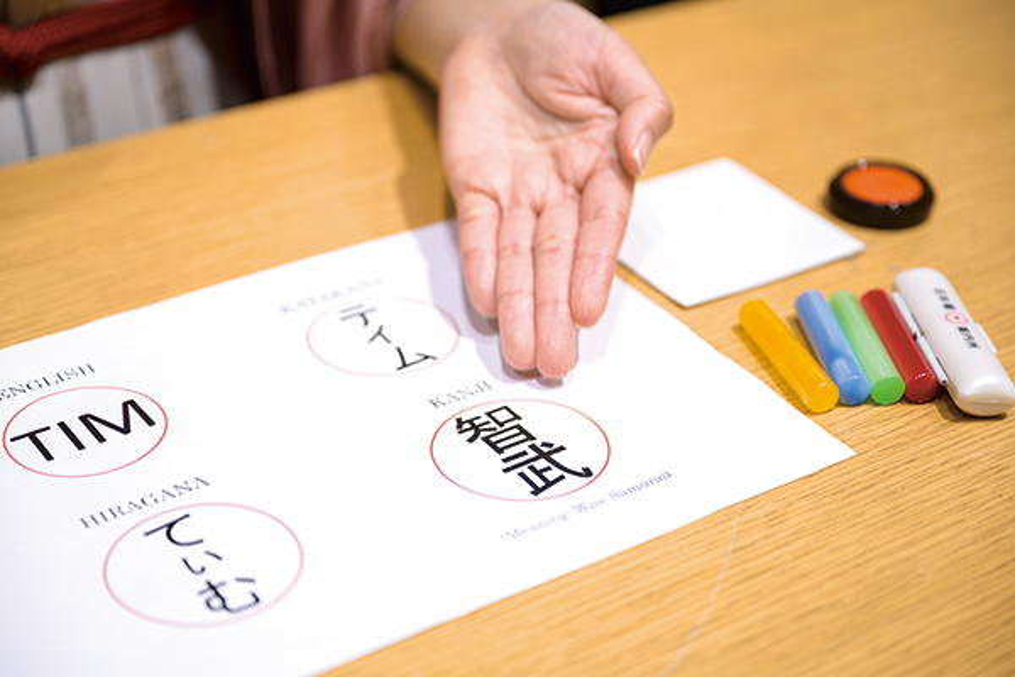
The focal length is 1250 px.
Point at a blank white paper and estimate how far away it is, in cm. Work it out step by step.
Location: (724, 234)
Edges: (628, 231), (861, 242)
Apparent span = √((861 − 628)² + (242 − 231)²) = 233 px
Real span ≈ 9.8 cm
Distance = focal length × real span ÷ apparent span = 1250 × 9.8 ÷ 233 = 52.6 cm
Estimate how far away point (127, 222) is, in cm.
52.3
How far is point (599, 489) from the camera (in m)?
0.400
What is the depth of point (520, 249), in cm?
47.5
